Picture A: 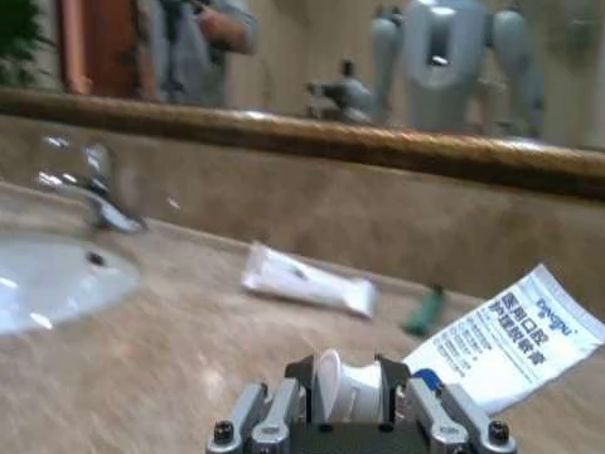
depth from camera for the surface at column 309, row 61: 288.1 centimetres from the camera.
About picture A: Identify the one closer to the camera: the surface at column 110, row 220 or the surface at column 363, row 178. Going with the surface at column 363, row 178.
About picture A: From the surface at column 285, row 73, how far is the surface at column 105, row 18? Roughly 102.4 centimetres.
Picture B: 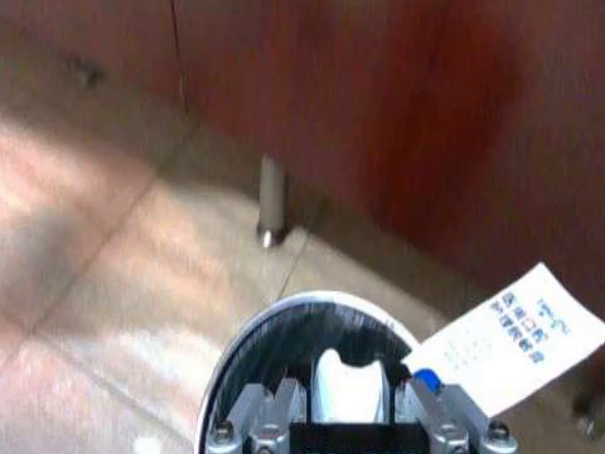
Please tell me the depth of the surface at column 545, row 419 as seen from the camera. The depth is 65.4 centimetres.
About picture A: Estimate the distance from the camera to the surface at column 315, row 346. The camera is 45.8 centimetres from the surface at column 315, row 346.
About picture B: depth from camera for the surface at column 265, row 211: It's 71.9 centimetres away.
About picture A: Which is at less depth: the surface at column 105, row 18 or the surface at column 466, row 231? That would be the surface at column 466, row 231.
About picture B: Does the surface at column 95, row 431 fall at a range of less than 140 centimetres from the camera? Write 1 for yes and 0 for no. 1
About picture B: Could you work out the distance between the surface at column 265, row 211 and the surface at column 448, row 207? Looks like 33.3 centimetres.
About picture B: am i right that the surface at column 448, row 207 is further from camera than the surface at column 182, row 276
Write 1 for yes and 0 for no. 0
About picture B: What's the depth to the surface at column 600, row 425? 62.9 centimetres or so.
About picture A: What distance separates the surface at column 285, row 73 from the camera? It's about 266.3 centimetres away.
